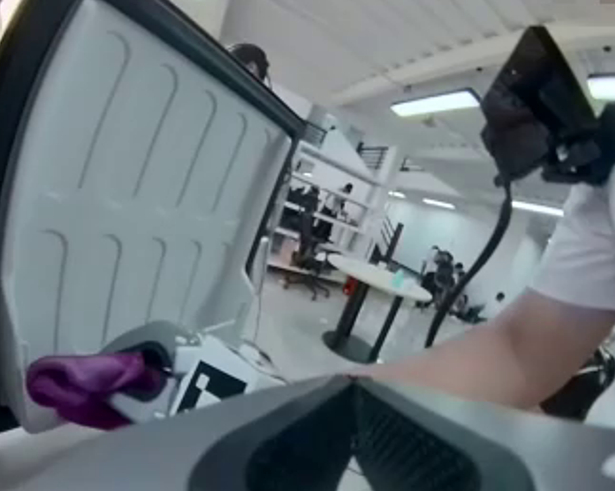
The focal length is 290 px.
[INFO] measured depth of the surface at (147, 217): 29 centimeters
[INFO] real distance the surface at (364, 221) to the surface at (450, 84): 213 centimeters
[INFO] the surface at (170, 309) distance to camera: 36 centimeters
